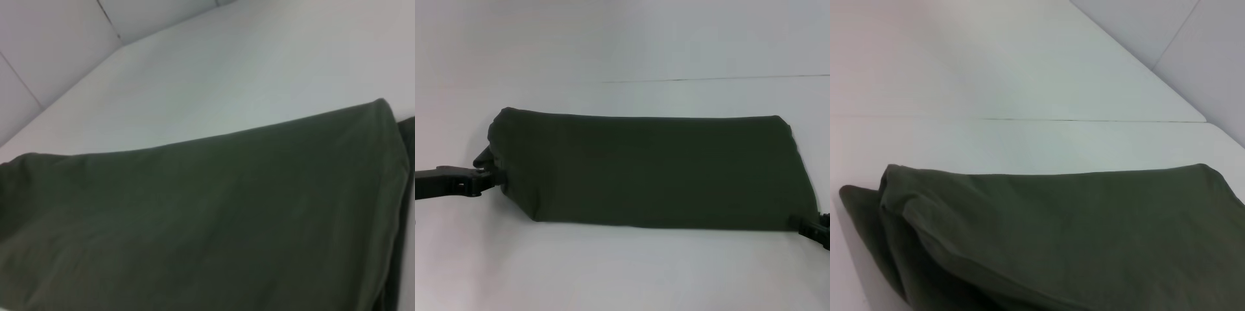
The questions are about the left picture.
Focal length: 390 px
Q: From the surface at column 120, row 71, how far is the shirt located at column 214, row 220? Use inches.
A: about 31 inches
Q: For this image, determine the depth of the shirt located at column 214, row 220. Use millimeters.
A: about 325 millimeters
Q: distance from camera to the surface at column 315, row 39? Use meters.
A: about 0.57 meters
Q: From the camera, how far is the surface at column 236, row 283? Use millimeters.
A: about 260 millimeters
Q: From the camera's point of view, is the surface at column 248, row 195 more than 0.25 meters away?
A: yes
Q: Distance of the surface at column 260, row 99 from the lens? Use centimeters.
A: about 49 centimeters
